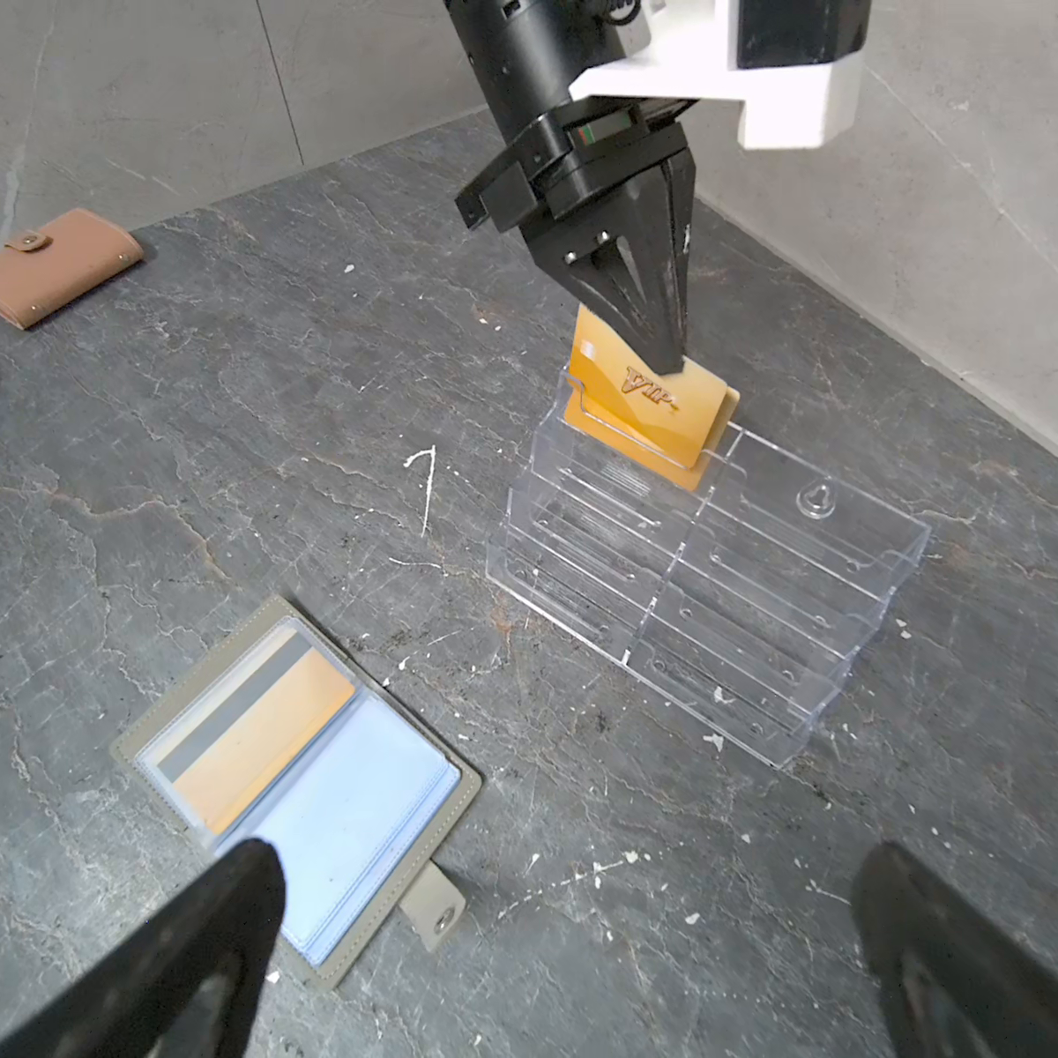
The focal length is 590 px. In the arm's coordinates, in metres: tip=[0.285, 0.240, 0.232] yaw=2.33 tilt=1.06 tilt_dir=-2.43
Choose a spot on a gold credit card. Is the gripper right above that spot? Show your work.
Gold credit card: pixel (264, 733)
Spot straight below the gripper: (539, 930)
Gap right in the picture ~ -0.145 m
Gap up in the picture ~ 0.077 m
Picture right, in the arm's axes = (cos(yaw), sin(yaw)) = (cos(2.33), sin(2.33)) = (-0.688, 0.725)
Picture up, in the arm's axes = (-sin(yaw), cos(yaw)) = (-0.725, -0.688)
Move = gap right * picture right + gap up * picture up = -0.145 * (-0.688, 0.725) + 0.077 * (-0.725, -0.688) = (0.044, -0.158) m
Goal = tip + move = (0.285, 0.240) + (0.044, -0.158) = (0.329, 0.082) m
Distance to move = sqrt(0.044**2 + (-0.158)**2) = 0.164 m
Lined up (within 0.02 m)? 0.164 >= 0.02, so no
